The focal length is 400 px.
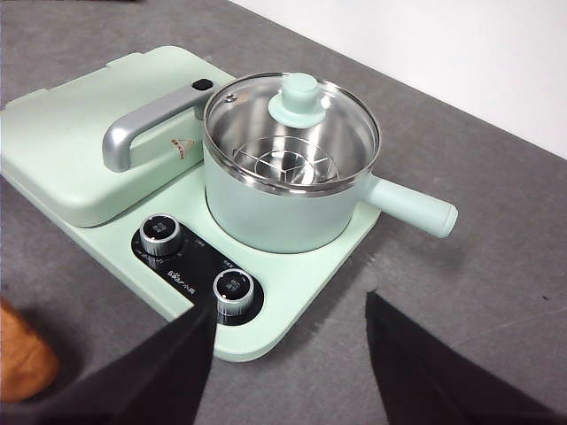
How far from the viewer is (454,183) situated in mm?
551

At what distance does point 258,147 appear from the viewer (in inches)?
15.85

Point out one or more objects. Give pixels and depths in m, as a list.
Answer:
- steamer (283, 213): 0.323 m

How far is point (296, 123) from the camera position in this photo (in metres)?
0.330

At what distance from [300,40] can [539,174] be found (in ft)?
1.549

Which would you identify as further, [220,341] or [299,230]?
[299,230]

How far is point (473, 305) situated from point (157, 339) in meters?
0.410

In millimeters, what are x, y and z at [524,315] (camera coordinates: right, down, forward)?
(248, 111, 427)

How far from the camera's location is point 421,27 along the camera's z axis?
25.42 inches

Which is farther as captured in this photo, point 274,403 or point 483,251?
point 483,251

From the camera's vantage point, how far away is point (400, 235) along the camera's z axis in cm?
47.6

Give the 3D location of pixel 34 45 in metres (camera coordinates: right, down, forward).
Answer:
(-0.402, -0.260, 0.626)

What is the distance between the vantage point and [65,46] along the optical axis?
63.7 centimetres

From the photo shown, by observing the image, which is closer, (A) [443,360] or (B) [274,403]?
(A) [443,360]

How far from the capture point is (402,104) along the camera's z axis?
0.663 metres

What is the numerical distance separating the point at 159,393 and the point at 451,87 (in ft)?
2.296

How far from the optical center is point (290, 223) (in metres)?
0.334

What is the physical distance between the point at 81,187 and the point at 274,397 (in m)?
0.244
